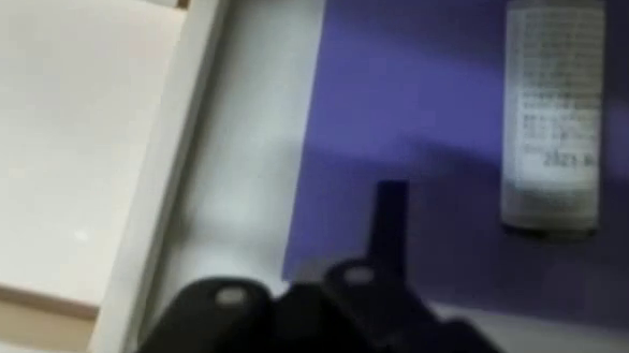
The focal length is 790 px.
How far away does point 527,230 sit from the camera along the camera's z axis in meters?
0.198

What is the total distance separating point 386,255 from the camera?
5.16 inches

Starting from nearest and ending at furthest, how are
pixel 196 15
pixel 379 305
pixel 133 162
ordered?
1. pixel 379 305
2. pixel 196 15
3. pixel 133 162

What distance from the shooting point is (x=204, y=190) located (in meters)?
0.207

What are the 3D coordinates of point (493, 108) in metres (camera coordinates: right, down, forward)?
(0.048, -0.018, 0.205)

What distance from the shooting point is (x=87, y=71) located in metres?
0.201

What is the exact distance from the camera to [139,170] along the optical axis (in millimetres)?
203

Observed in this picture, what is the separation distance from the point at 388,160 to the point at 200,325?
104 millimetres

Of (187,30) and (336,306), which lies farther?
(187,30)

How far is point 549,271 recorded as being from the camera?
20.9 cm

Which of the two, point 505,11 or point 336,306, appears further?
point 505,11

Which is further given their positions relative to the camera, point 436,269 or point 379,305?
point 436,269

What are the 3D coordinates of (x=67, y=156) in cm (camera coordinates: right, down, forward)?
(-6.0, -0.5, 20.4)

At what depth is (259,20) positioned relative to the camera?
0.203 m

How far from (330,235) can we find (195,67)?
0.056 m

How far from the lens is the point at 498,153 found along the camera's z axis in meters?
0.206

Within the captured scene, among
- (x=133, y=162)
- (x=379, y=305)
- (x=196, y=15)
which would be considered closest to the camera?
(x=379, y=305)

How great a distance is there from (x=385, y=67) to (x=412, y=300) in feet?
0.333

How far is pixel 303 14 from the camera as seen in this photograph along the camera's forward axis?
0.666ft

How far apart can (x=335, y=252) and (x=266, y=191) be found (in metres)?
0.024

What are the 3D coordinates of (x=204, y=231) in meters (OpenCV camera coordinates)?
(-0.027, 0.014, 0.208)

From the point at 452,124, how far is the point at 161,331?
11.5 centimetres

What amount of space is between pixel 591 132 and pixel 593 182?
13mm
